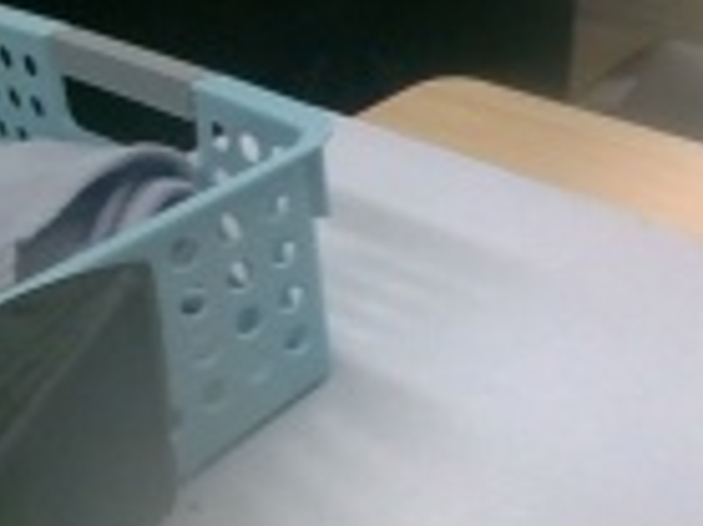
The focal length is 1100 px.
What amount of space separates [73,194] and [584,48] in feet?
4.74

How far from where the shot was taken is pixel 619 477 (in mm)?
292

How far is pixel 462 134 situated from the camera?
529 mm

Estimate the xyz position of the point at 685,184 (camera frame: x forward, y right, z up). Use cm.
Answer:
(45.8, 14.4, 3.4)

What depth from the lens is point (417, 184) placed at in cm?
44.5

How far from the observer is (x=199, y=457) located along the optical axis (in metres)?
0.32

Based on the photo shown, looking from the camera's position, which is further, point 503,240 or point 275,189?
point 503,240

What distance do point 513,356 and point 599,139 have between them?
0.19 m

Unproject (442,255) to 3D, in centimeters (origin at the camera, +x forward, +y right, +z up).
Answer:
(39.7, 3.4, 0.3)

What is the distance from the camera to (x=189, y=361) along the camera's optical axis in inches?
11.95

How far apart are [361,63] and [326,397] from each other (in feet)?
3.88

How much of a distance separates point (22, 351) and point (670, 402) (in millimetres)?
259

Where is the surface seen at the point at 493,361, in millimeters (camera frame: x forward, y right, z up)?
(344, 45, -31)

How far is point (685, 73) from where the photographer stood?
198.0 cm

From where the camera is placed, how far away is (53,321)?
8.8cm

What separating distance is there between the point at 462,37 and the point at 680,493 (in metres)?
1.14

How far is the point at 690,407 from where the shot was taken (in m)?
0.31

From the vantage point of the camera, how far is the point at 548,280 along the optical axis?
0.38 m
